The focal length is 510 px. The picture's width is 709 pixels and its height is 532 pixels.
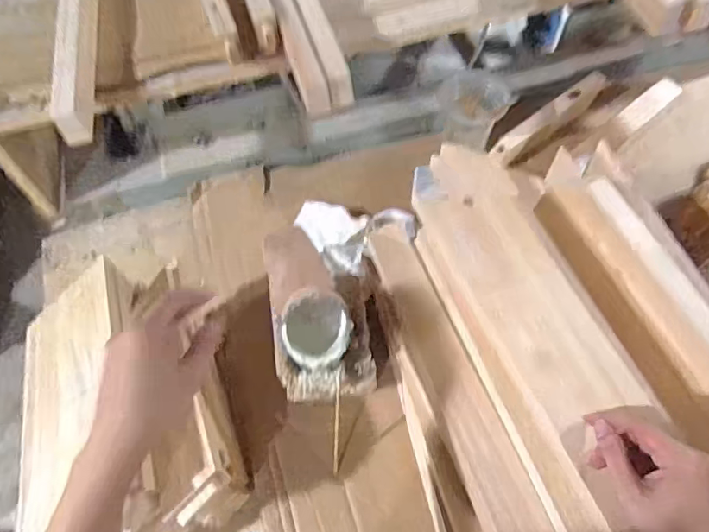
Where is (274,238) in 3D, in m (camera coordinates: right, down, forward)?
(-0.095, -0.031, 0.612)

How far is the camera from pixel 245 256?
0.864 m

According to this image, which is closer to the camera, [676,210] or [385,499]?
[385,499]

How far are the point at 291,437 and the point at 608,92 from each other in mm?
840

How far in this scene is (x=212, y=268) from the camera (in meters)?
0.843

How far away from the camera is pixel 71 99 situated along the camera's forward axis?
0.645 meters

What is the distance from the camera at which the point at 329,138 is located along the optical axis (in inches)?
35.36

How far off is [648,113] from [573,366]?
0.682 metres

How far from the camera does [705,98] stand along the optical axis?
0.976 meters

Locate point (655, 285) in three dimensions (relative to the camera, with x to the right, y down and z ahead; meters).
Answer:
(0.336, 0.022, 0.559)

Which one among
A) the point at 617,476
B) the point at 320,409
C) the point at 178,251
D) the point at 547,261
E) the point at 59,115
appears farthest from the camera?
the point at 178,251

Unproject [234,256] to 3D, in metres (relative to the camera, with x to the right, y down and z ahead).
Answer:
(-0.200, -0.015, 0.860)

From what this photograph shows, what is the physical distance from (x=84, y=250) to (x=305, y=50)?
50.0cm

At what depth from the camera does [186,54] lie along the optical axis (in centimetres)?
76.0

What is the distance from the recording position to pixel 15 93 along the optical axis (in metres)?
0.711

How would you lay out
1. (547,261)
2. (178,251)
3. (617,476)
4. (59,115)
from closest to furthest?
(617,476) → (547,261) → (59,115) → (178,251)

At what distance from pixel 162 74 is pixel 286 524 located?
25.30 inches

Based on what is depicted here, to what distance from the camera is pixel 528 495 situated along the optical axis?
494 millimetres

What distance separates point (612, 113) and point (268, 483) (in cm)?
88.1

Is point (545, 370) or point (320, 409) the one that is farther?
point (320, 409)

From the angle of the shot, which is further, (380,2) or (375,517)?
(380,2)

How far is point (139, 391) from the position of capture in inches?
14.89

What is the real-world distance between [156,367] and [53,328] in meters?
0.277
